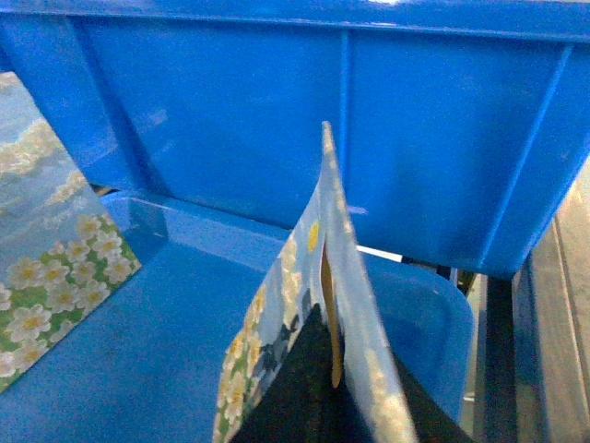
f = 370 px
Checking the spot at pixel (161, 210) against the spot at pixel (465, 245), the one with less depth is the spot at pixel (465, 245).
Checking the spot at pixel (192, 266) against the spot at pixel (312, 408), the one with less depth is the spot at pixel (312, 408).
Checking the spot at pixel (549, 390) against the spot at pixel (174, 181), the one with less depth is the spot at pixel (549, 390).
